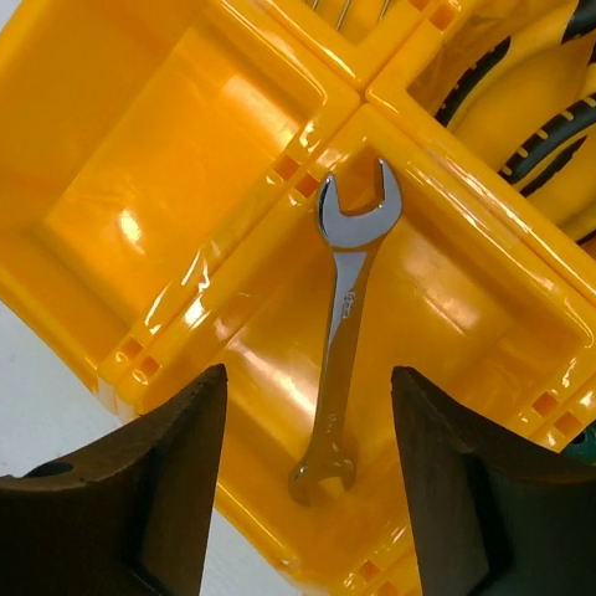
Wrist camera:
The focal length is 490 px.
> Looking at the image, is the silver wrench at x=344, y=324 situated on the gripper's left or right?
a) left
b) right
b
